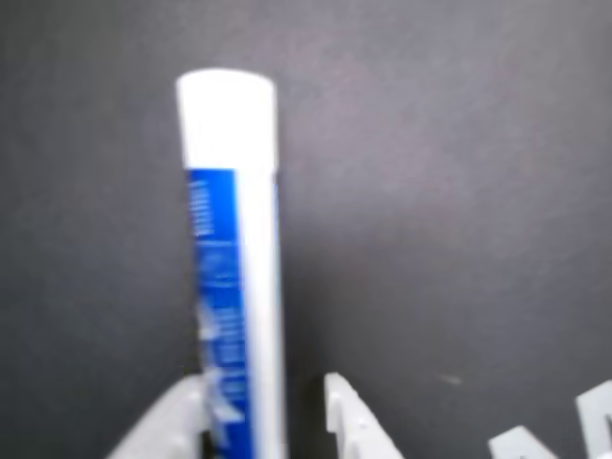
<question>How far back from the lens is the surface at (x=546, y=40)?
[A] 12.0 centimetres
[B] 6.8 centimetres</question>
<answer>B</answer>
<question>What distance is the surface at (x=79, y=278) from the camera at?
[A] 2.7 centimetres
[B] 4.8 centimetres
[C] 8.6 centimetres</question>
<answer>C</answer>
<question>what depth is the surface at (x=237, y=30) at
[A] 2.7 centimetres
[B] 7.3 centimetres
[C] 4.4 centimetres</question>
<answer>B</answer>
